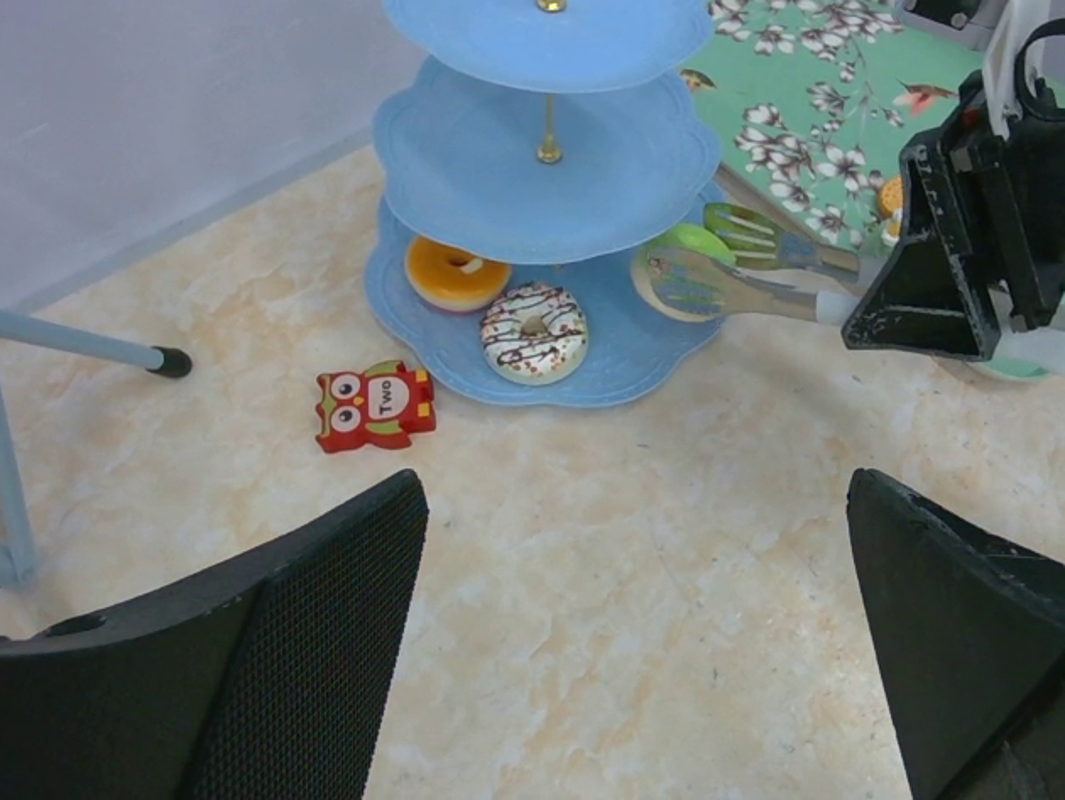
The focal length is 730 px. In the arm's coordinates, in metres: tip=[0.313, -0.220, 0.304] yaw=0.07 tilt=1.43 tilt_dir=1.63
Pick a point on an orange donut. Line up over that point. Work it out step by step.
Orange donut: pixel (457, 279)
Spot straight below the gripper: (616, 713)
Error right in the picture ≈ -0.108 m
Error up in the picture ≈ 0.254 m
Picture right, in the arm's axes = (cos(yaw), sin(yaw)) = (cos(0.07), sin(0.07)) = (0.998, 0.070)
Picture up, in the arm's axes = (-sin(yaw), cos(yaw)) = (-0.070, 0.998)
Move = error right × picture right + error up × picture up = -0.108 × (0.998, 0.070) + 0.254 × (-0.070, 0.998) = (-0.126, 0.246) m
New position = tip + move = (0.313, -0.220) + (-0.126, 0.246) = (0.187, 0.026) m
Length of the move = √((-0.126)² + 0.246²) = 0.276 m
Already lined up (within 0.02 m)? 0.276 ≥ 0.02, so no
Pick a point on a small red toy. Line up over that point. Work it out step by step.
Small red toy: pixel (377, 403)
Spot straight below the gripper: (616, 713)
Error right in the picture ≈ -0.150 m
Error up in the picture ≈ 0.172 m
Picture right, in the arm's axes = (cos(yaw), sin(yaw)) = (cos(0.07), sin(0.07)) = (0.998, 0.070)
Picture up, in the arm's axes = (-sin(yaw), cos(yaw)) = (-0.070, 0.998)
Move = error right × picture right + error up × picture up = -0.150 × (0.998, 0.070) + 0.172 × (-0.070, 0.998) = (-0.162, 0.161) m
New position = tip + move = (0.313, -0.220) + (-0.162, 0.161) = (0.151, -0.059) m
Length of the move = √((-0.162)² + 0.161²) = 0.228 m
Already lined up (within 0.02 m)? 0.228 ≥ 0.02, so no
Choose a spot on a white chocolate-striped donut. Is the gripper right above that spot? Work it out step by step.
White chocolate-striped donut: pixel (531, 327)
Spot straight below the gripper: (616, 713)
Error right in the picture ≈ -0.058 m
Error up in the picture ≈ 0.223 m
Picture right, in the arm's axes = (cos(yaw), sin(yaw)) = (cos(0.07), sin(0.07)) = (0.998, 0.070)
Picture up, in the arm's axes = (-sin(yaw), cos(yaw)) = (-0.070, 0.998)
Move = error right × picture right + error up × picture up = -0.058 × (0.998, 0.070) + 0.223 × (-0.070, 0.998) = (-0.073, 0.218) m
New position = tip + move = (0.313, -0.220) + (-0.073, 0.218) = (0.240, -0.002) m
Length of the move = √((-0.073)² + 0.218²) = 0.230 m
Lined up (within 0.02 m)? 0.230 ≥ 0.02, so no
